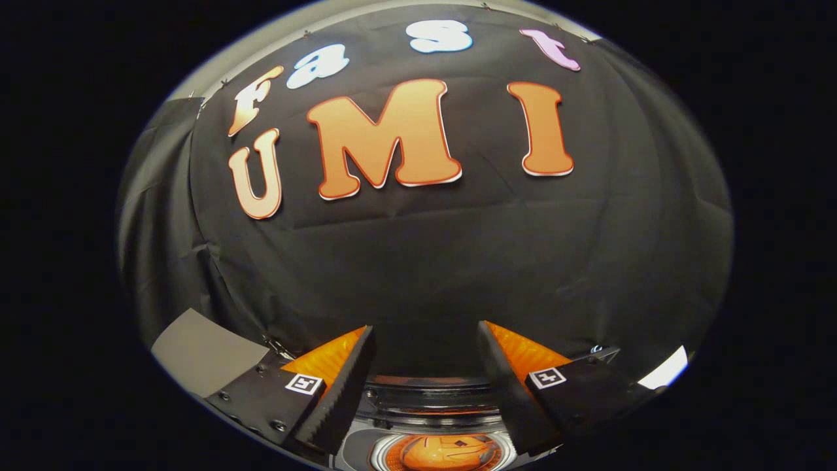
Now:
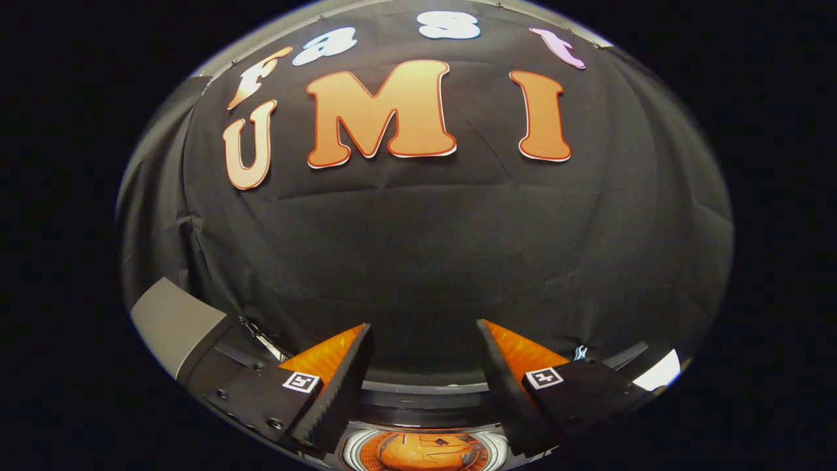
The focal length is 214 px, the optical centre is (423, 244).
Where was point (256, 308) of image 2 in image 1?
[279, 327]
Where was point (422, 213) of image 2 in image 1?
[434, 236]
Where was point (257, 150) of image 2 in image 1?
[266, 180]
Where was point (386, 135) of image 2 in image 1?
[393, 164]
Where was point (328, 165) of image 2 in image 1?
[340, 196]
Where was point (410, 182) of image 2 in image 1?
[420, 208]
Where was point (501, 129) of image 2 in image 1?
[504, 148]
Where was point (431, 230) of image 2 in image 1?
[444, 251]
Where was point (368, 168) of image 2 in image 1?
[378, 197]
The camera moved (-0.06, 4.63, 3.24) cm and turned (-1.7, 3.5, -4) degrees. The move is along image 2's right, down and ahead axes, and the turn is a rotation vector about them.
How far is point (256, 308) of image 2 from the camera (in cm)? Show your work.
In image 1: (279, 327)
Lens distortion: too large to triangulate
Depth by eye ≈ 75.5 cm
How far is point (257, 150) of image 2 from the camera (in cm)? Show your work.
In image 1: (266, 180)
Lens distortion: too large to triangulate
Depth by eye ≈ 43.4 cm
